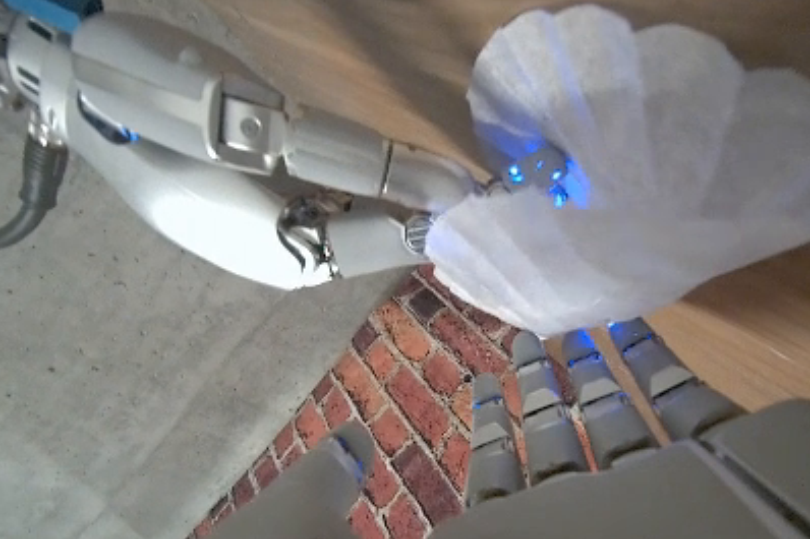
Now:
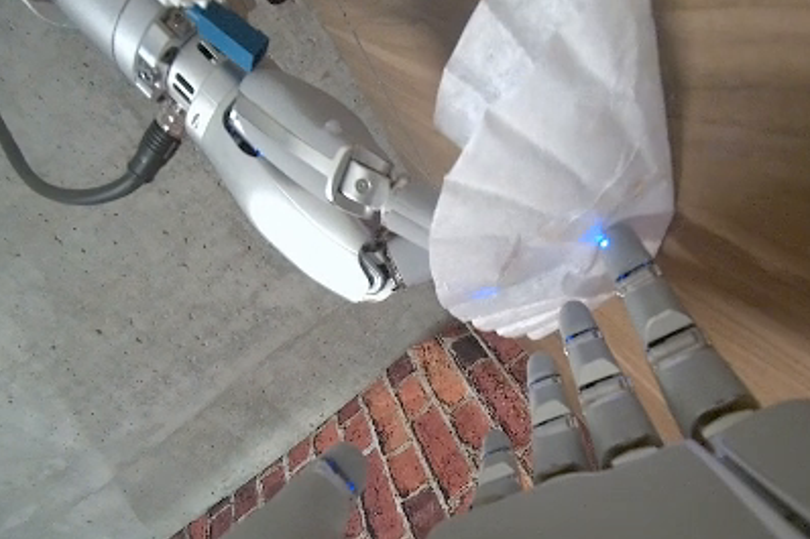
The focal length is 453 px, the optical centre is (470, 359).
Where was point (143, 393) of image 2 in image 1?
[114, 418]
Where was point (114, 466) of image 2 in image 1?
[105, 494]
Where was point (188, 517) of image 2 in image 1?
[191, 524]
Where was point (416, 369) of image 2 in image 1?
[379, 333]
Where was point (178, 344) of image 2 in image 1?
[135, 363]
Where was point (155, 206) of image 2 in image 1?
[73, 230]
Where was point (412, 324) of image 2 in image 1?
[367, 291]
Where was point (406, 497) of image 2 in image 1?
[393, 455]
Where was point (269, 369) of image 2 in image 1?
[235, 366]
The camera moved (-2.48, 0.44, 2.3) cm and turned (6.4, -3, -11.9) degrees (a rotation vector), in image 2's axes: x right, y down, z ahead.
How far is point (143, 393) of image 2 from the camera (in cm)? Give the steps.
Same point in image 1: (114, 418)
Lens distortion: small
With the camera's turn undone = (114, 418) rotated by (-6.4, 3, 11.9) degrees = (138, 396)
Disparity in x = 138 - 143 = -5 px, too small to triangulate
Estimated depth ≈ 86.2 cm
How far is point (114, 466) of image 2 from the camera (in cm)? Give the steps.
Same point in image 1: (105, 494)
Lens distortion: small, but non-square pixels can throw off triangulation
Estimated depth ≈ 91.5 cm
